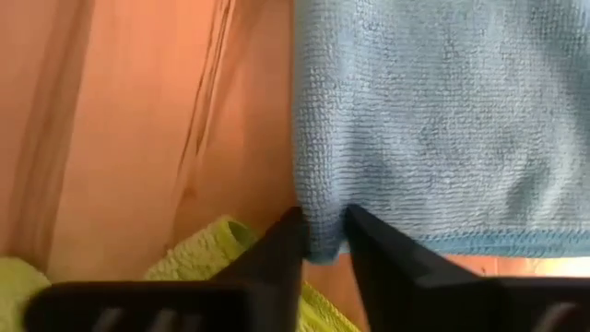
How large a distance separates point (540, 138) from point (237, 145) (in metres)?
0.113

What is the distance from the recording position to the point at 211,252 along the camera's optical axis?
10.0 centimetres

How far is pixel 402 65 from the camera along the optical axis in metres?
0.104

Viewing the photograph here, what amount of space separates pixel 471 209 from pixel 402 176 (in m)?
0.030

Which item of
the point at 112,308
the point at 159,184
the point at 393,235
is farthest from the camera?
the point at 159,184

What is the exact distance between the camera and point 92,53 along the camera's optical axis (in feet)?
0.307

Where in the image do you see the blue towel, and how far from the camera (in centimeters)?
[442,121], 10.7 centimeters

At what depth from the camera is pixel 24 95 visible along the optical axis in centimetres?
9.2

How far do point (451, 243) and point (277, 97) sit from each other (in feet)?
0.268

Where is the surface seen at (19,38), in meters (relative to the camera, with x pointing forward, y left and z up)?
(0.091, 0.086, 0.040)

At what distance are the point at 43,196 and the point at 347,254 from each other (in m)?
0.103

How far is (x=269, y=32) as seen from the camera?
101 mm

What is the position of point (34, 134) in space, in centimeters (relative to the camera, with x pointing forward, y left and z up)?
(9.3, 8.3, 1.0)

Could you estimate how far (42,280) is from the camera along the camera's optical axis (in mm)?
94

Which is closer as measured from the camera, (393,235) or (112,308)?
(112,308)

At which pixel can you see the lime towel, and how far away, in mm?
(213, 249), 100 mm

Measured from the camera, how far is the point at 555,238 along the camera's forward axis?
0.111 metres

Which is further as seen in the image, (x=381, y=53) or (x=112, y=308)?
(x=381, y=53)

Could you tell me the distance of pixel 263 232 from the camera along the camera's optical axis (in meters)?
0.104
